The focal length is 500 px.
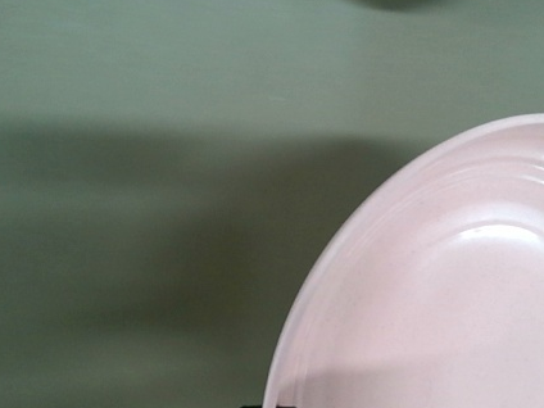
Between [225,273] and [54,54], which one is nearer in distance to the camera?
[54,54]

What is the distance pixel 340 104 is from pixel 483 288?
16.4 centimetres

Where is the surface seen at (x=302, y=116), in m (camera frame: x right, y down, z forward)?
(0.018, -0.051, 0.296)

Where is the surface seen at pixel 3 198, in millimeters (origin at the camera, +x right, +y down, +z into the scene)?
(-143, -3, 272)

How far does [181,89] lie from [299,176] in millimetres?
84

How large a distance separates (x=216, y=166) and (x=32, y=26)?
11.3 cm

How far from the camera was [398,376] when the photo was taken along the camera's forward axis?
165 mm

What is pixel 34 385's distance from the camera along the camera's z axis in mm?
299

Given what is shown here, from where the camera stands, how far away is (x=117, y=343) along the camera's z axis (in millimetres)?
304

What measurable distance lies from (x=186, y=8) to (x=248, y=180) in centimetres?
9.7

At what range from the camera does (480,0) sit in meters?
0.30

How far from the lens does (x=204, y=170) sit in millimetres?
291

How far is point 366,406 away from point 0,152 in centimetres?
22.3

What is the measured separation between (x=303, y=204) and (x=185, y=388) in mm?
143

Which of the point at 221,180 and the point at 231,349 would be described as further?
the point at 231,349

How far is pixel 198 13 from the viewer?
272 millimetres

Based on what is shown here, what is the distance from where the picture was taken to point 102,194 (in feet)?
0.93

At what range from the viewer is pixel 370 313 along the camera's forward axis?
0.16 meters

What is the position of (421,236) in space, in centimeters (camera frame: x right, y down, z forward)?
(4.8, 1.0, 15.6)

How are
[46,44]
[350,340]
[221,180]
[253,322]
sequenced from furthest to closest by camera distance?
[253,322], [221,180], [46,44], [350,340]

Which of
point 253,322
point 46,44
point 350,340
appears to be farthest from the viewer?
point 253,322

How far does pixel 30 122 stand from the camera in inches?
10.51

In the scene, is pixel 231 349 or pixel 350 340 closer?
pixel 350 340
